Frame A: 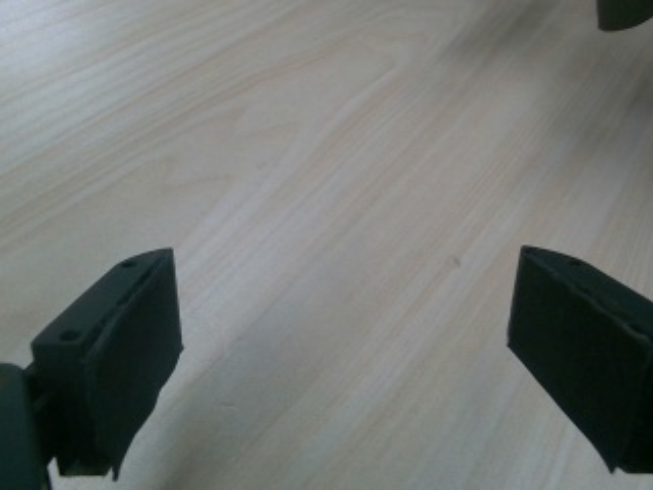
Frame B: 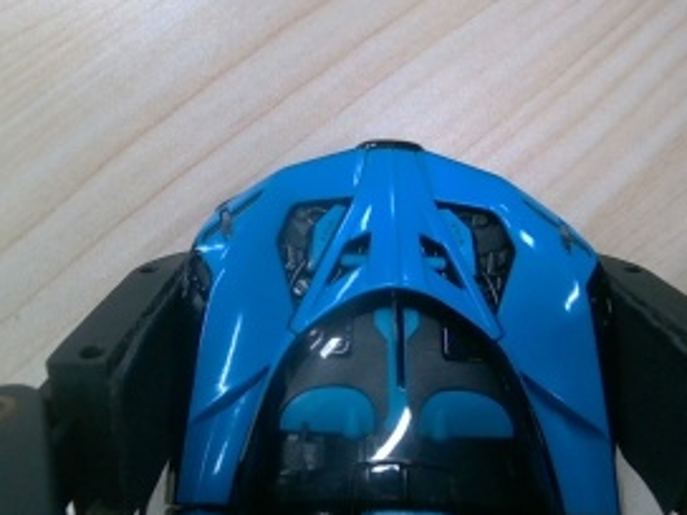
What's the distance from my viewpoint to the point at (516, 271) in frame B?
3.0 inches

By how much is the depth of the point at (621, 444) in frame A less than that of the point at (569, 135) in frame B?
2.2 inches

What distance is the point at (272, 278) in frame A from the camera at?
6.2 inches

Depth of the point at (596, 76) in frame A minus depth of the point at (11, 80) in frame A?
3.7 inches

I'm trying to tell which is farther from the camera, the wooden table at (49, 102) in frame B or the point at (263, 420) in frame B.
the wooden table at (49, 102) in frame B

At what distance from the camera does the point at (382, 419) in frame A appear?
5.7 inches

